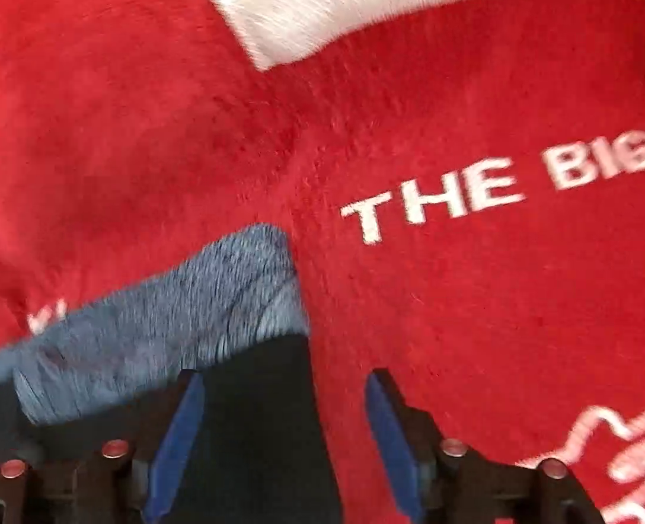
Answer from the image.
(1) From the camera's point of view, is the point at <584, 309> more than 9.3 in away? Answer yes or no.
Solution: No
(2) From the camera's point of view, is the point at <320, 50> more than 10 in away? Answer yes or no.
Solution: No
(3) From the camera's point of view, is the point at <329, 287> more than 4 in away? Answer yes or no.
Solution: Yes
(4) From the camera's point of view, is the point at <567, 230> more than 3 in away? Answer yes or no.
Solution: Yes
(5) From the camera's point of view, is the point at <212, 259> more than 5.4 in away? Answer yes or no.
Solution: Yes
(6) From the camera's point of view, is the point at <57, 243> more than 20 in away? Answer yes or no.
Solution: No
